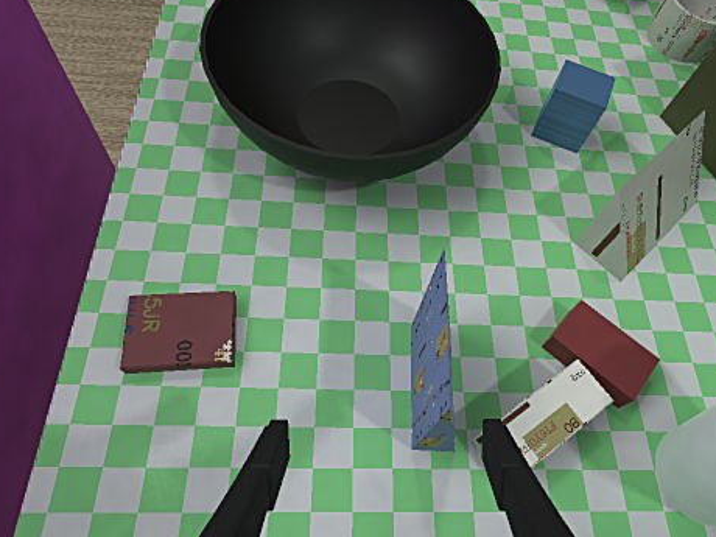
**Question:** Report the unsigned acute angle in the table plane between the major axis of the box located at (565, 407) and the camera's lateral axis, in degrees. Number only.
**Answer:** 34

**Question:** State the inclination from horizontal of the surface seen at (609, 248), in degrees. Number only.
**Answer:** 90

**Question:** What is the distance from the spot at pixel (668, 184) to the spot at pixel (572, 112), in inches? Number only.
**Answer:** 3

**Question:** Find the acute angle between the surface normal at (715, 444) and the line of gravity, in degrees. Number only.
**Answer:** 84

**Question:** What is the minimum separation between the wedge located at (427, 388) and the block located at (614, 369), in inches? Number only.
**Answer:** 2

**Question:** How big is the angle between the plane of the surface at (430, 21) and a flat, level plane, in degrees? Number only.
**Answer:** 66

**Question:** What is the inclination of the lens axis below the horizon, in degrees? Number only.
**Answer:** 61

